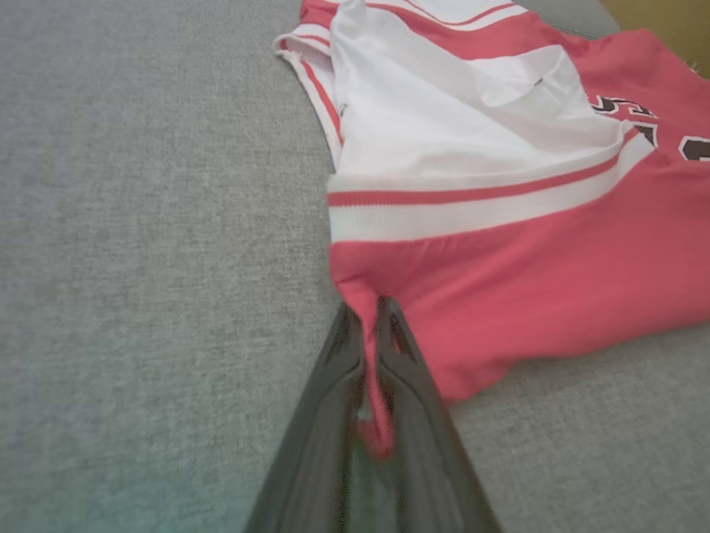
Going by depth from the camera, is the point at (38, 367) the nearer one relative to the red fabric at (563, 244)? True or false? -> true
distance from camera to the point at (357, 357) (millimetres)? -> about 79 millimetres
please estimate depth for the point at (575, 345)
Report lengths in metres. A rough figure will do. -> about 0.10 metres
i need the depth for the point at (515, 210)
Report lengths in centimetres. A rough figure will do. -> about 12 centimetres
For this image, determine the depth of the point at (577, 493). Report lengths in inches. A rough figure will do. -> about 3 inches
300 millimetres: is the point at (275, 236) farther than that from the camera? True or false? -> false
